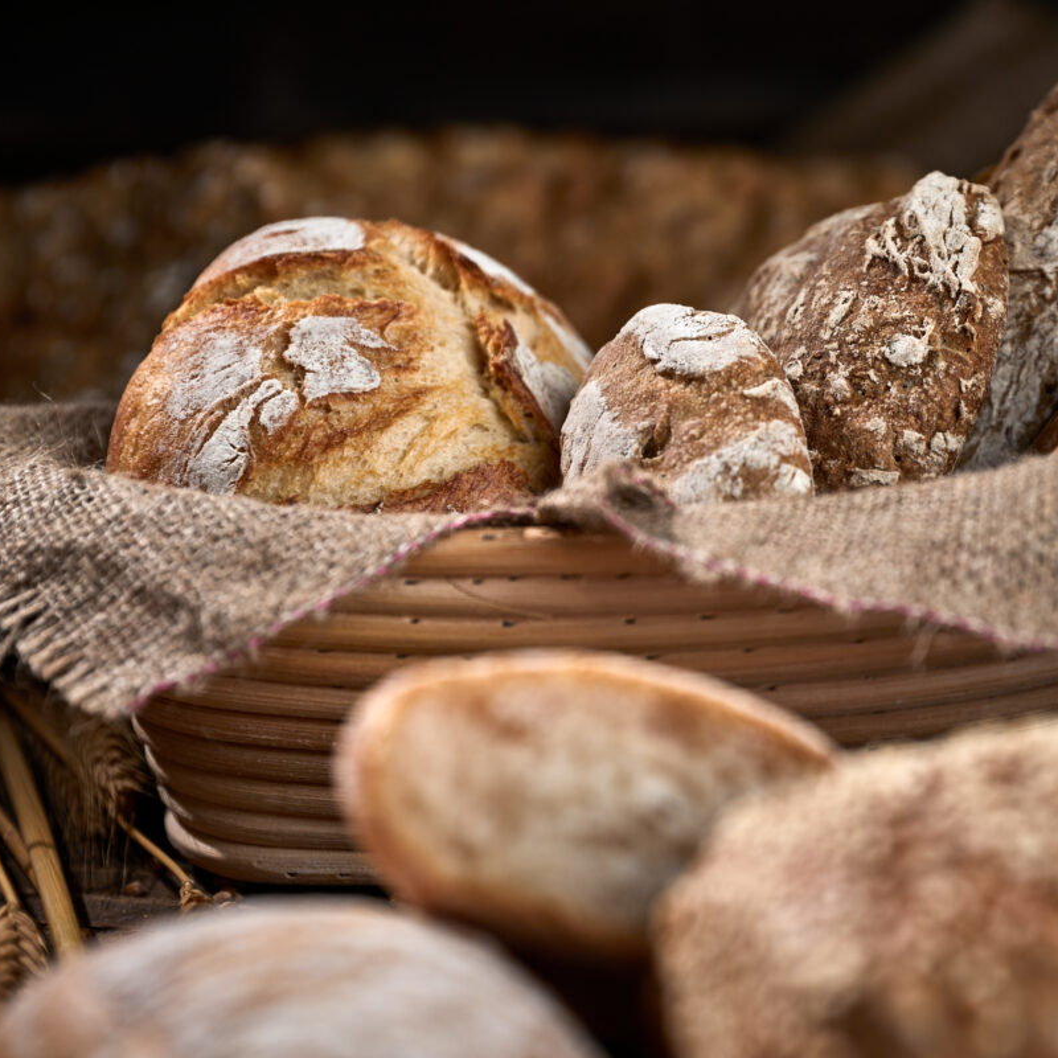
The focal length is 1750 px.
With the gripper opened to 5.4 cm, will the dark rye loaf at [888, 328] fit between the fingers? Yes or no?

No.

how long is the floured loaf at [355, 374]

I'd say 19.0 cm.

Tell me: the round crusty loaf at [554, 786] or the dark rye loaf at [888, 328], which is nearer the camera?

The round crusty loaf is closer.

